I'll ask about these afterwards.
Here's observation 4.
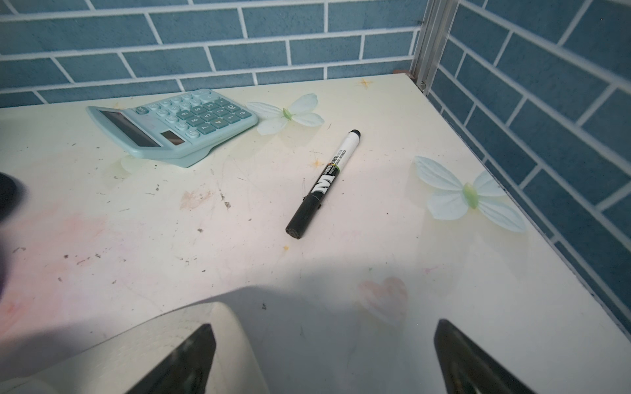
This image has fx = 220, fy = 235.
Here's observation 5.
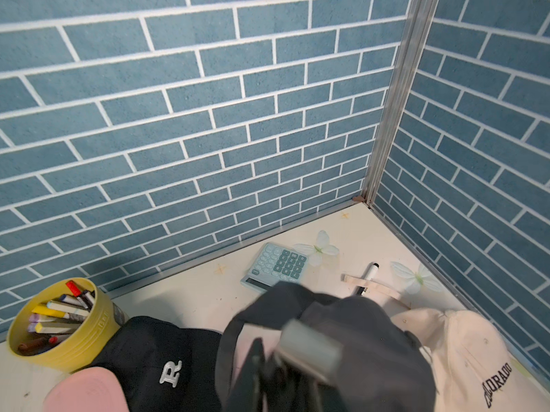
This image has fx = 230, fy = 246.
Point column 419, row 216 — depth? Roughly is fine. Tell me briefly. 64 cm, roughly.
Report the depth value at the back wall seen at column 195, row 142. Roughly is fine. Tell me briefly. It's 45 cm away.
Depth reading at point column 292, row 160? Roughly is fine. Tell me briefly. 57 cm, roughly.
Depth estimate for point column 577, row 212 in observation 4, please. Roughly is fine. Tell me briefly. Estimated at 22 cm.
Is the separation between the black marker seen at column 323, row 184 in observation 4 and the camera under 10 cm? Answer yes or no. No.
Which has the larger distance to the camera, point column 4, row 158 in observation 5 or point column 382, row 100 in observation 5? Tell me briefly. Point column 382, row 100 in observation 5 is further.
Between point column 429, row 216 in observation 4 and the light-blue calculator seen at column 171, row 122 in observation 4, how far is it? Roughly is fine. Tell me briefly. Roughly 30 cm.
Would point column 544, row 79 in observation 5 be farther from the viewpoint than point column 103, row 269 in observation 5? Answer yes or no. No.
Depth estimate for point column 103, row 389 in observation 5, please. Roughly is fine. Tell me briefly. Maybe 34 cm.
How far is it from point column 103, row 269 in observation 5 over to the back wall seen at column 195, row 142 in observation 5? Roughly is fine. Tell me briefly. Around 35 cm.
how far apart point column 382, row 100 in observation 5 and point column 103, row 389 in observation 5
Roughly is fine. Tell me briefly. About 74 cm, straight-line.
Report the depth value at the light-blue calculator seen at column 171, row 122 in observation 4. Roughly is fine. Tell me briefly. Estimated at 26 cm.
